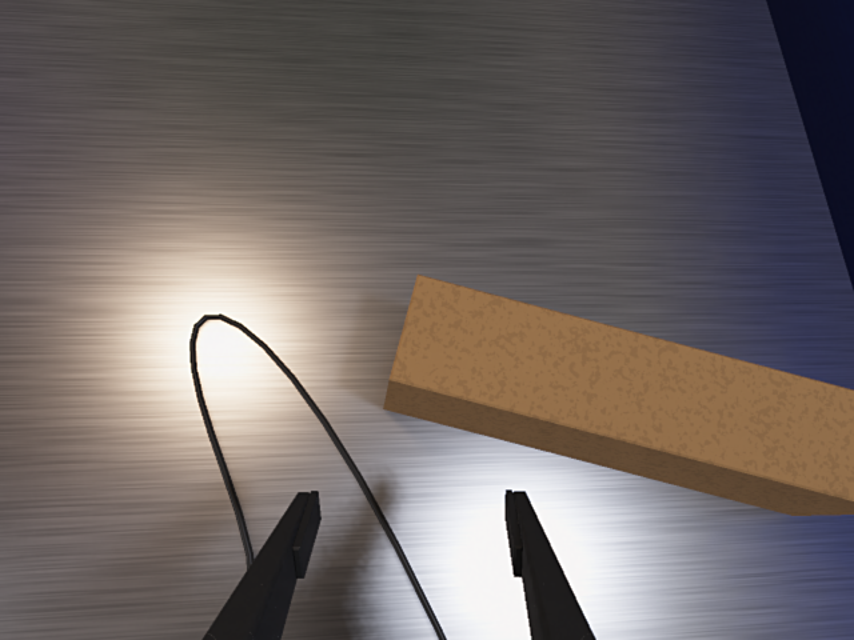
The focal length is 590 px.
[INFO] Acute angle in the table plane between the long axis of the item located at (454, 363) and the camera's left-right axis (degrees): 14
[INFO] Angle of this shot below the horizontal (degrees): 70
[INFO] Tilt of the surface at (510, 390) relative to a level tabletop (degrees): 0
